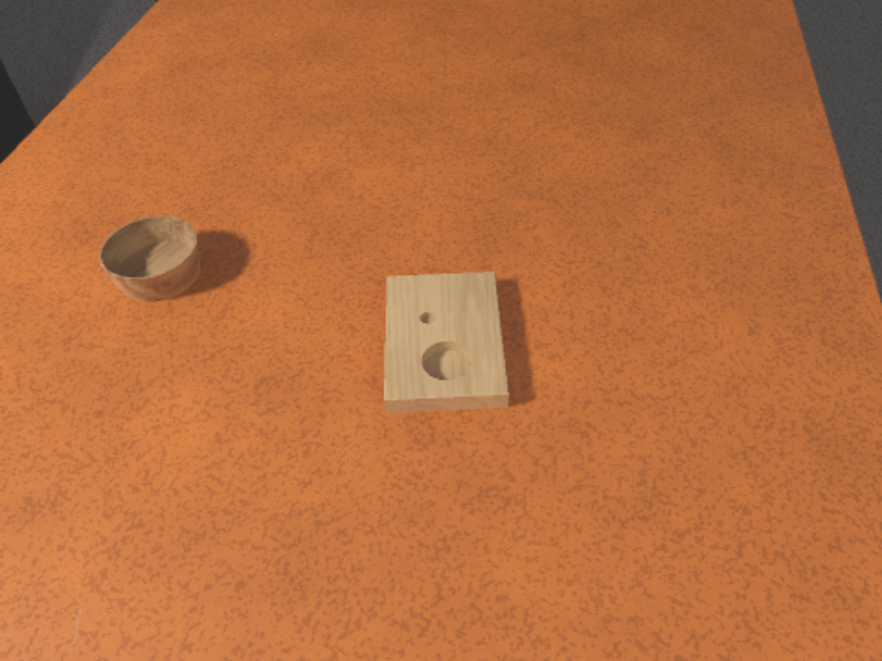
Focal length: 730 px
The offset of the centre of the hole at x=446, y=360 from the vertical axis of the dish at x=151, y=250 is 210 mm.
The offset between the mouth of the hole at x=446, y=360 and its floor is 8 mm.
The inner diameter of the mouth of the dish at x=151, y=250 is 57 mm.
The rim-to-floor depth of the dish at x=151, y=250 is 19 mm.
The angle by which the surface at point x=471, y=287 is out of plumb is 90°.
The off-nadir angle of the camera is 41°.
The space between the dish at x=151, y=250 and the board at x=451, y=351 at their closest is 124 mm.
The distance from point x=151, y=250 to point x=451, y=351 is 221 mm.
